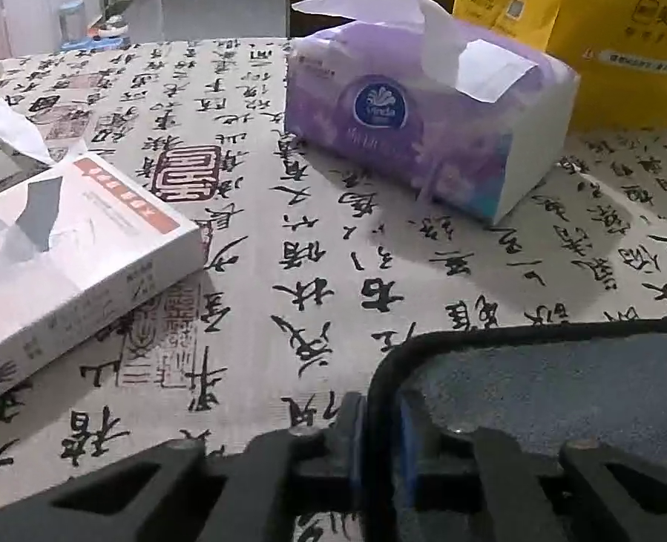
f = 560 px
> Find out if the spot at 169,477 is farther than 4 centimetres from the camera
yes
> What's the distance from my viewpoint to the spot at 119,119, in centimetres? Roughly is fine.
Its depth is about 33 centimetres.
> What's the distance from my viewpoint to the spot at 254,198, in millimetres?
Looks like 268 millimetres.
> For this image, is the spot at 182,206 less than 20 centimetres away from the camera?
no
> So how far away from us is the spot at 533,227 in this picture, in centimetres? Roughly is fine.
Roughly 26 centimetres.
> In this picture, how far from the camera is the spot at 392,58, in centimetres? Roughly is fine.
Depth: 24 centimetres.
